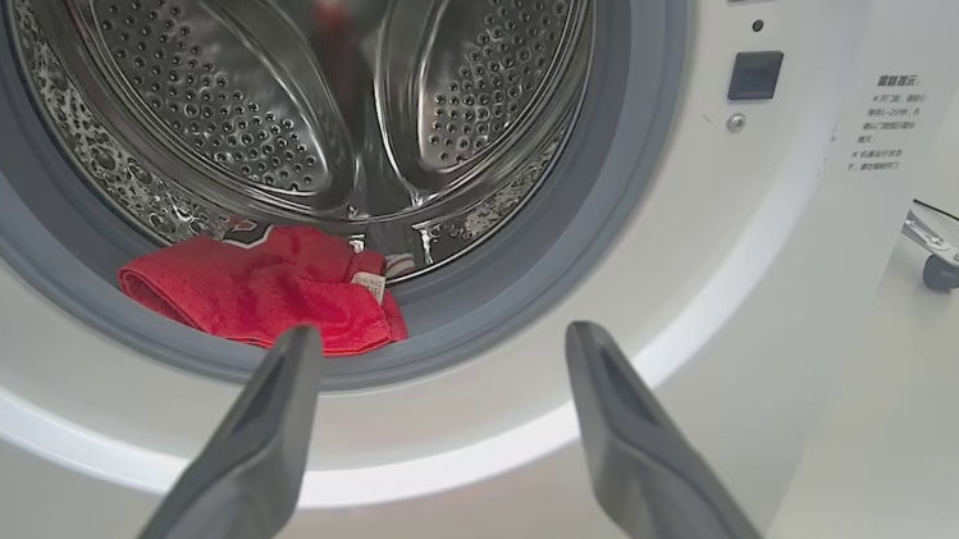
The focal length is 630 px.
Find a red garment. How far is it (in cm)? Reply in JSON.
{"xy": [254, 284], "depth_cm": 33.8}
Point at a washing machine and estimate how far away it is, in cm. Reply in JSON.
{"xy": [531, 31], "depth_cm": 54.8}
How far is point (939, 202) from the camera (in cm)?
106.9
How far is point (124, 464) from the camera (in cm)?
32.7
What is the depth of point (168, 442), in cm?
33.6
